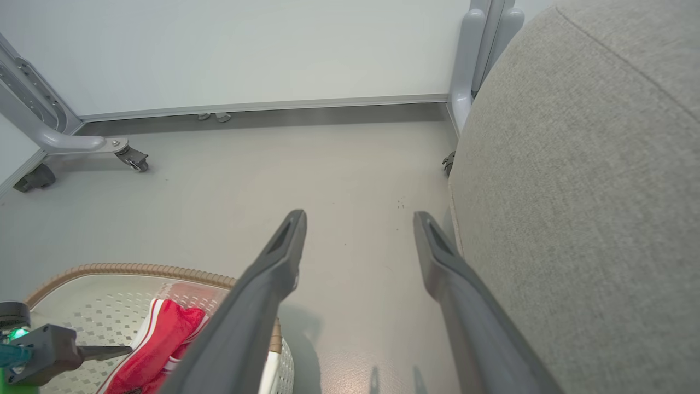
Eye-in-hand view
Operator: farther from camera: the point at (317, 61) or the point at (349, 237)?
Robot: point at (317, 61)
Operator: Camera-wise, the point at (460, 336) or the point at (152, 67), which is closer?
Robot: point at (460, 336)
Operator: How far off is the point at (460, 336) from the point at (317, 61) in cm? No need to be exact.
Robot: 57
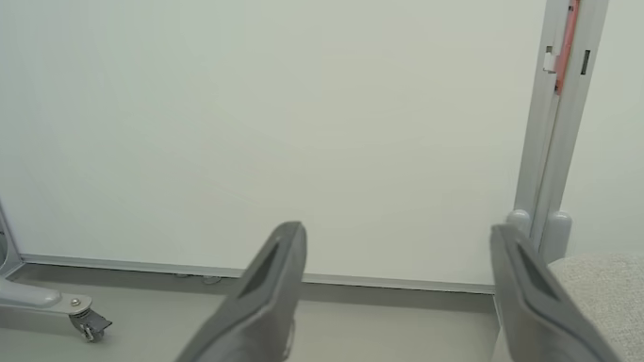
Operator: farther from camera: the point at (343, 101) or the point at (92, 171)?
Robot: point at (92, 171)
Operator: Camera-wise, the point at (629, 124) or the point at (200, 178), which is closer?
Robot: point at (629, 124)
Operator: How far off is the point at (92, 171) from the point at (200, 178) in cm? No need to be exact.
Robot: 19
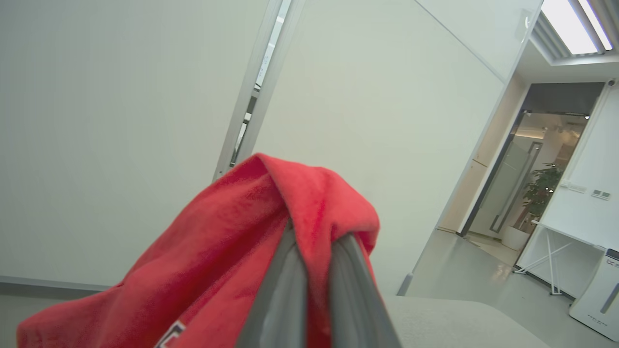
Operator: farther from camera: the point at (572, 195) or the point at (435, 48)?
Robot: point at (572, 195)
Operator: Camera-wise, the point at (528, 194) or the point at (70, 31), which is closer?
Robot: point at (70, 31)
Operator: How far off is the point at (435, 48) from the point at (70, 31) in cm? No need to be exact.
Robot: 107
